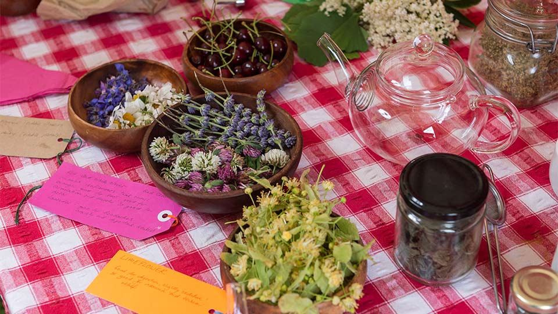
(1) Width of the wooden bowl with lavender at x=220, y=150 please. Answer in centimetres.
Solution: 15.3 cm.
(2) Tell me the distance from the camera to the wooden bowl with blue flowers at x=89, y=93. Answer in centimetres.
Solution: 99.6 cm.
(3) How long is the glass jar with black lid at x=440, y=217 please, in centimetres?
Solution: 10.6 cm.
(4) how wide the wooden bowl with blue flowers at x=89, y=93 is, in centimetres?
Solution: 11.7 cm.
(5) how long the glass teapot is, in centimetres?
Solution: 20.4 cm.
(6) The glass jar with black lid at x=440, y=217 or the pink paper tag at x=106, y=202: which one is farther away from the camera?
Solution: The pink paper tag.
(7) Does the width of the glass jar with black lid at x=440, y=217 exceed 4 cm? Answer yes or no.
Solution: Yes.
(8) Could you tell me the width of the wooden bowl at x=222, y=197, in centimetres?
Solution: 13.9 cm.
